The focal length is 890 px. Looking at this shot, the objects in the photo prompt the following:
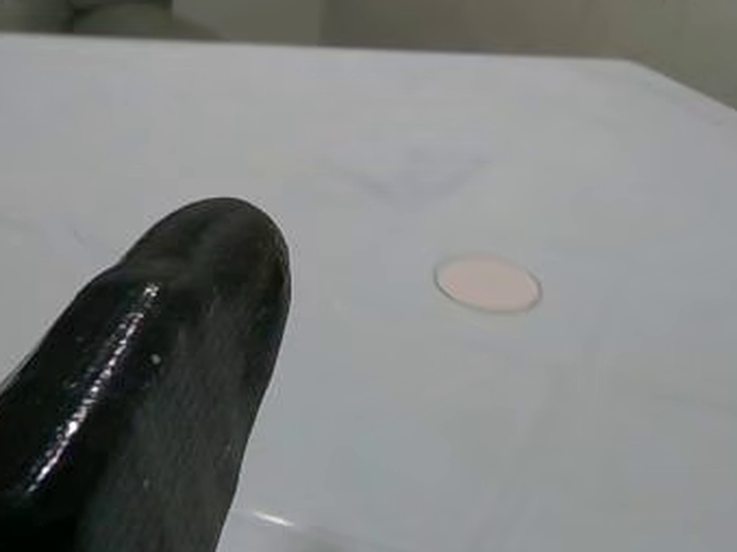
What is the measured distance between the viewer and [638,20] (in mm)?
925

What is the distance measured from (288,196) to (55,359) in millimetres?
382

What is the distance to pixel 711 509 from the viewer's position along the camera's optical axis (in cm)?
27.6

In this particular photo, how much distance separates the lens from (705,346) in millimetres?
364

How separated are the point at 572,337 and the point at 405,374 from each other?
79mm

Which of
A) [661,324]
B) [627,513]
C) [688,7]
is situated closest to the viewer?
[627,513]

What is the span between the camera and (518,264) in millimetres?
413

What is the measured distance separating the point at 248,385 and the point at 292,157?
1.355ft

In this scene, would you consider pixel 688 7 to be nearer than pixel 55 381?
No

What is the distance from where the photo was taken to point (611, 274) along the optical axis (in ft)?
1.360

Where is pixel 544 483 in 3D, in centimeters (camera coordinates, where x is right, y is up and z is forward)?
(5.6, -6.5, 28.1)

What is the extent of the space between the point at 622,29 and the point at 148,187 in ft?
2.248

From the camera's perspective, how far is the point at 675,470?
11.47 inches

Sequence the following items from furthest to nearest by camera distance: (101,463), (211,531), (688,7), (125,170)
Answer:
1. (688,7)
2. (125,170)
3. (211,531)
4. (101,463)

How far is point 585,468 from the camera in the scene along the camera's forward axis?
0.289m

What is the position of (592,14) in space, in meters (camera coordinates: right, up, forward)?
(0.264, 0.311, 0.987)

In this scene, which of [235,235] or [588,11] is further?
[588,11]

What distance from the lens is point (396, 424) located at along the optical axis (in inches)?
11.83

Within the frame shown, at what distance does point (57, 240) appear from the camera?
1.262 feet

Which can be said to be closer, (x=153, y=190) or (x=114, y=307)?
(x=114, y=307)

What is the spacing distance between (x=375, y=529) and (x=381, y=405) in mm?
57

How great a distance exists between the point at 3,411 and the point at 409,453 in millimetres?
230

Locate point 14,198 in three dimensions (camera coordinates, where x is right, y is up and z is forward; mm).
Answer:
(-156, 36, 414)
